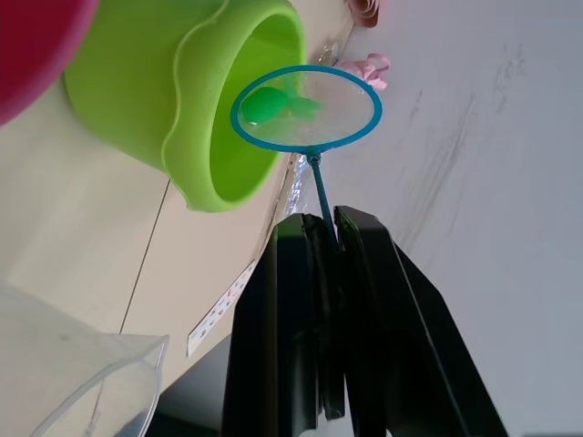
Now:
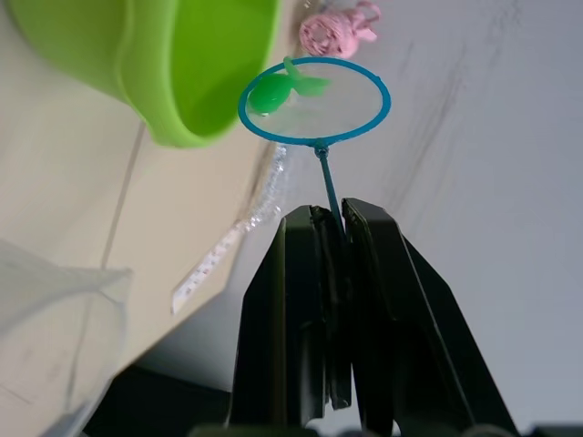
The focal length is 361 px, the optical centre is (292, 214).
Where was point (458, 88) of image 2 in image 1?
[467, 133]
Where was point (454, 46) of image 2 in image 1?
[461, 94]
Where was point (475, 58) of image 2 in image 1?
[483, 105]
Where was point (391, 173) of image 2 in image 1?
[403, 214]
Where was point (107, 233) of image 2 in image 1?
[132, 282]
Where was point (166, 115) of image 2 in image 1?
[202, 187]
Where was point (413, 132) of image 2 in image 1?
[424, 175]
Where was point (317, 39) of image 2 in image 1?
hidden
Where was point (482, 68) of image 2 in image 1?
[490, 114]
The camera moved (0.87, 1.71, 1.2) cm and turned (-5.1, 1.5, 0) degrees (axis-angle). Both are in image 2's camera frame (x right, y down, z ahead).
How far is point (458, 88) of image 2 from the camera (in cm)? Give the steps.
In image 1: (467, 133)
Lens distortion: small
Without the rotation = (467, 133) rotated by (5.1, -1.5, 0) degrees = (460, 100)
Shift in y = 100 − 88 = 12 px
Pixels from centre = 100 − 214 = -114 px
Depth = (focal length × move down − pixels from centre × move ahead) / shift = (361 × 1.71 − (-114) × 1.2) / 12 = (617.31 − (-136.8)) / 12 = 754.11 / 12 = 62.8 cm
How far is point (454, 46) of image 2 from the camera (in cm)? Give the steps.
In image 1: (461, 94)
Lens distortion: small
Without the rotation = (461, 94) rotated by (5.1, -1.5, 0) degrees = (455, 59)
Shift in y = 59 − 46 = 13 px
Pixels from centre = 59 − 214 = -155 px
Depth = (focal length × move down − pixels from centre × move ahead) / shift = (361 × 1.71 − (-155) × 1.2) / 13 = (617.31 − (-186)) / 13 = 803.31 / 13 = 61.8 cm
